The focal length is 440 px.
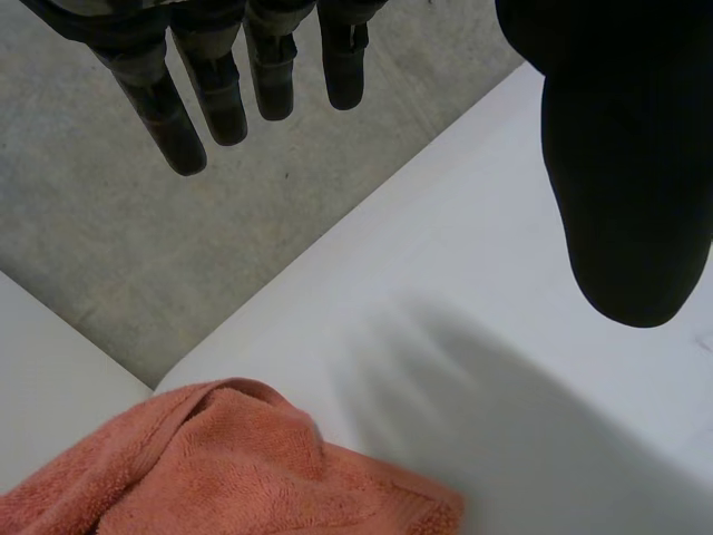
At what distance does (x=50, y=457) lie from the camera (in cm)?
41.2

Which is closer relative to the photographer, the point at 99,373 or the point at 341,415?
the point at 341,415

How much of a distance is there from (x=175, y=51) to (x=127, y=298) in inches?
13.15

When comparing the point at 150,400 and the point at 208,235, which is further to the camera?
the point at 208,235

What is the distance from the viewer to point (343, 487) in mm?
210

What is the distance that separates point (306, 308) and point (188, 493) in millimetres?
278

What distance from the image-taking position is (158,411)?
0.237 meters

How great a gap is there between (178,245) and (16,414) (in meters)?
0.269

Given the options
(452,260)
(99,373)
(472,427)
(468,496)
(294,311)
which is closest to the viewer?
(468,496)

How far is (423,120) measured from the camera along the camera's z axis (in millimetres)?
649

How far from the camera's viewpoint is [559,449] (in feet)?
0.571

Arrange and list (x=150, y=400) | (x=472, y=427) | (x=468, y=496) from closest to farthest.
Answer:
(x=468, y=496)
(x=472, y=427)
(x=150, y=400)

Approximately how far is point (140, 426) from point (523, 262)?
242 millimetres

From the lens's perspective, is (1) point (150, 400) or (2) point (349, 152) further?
(2) point (349, 152)

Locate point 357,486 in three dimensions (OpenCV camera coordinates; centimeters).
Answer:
(0.0, 10.3, 20.9)

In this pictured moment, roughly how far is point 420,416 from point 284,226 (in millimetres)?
451

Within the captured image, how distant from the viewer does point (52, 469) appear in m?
0.247

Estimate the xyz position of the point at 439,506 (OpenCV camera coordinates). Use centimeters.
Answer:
(3.1, 8.9, 16.5)

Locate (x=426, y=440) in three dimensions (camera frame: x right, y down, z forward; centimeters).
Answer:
(3.4, 8.5, 21.9)

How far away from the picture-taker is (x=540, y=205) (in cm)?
31.5

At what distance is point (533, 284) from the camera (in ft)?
0.843

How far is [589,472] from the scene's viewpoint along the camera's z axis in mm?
161

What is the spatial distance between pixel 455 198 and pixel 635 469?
30.6 cm
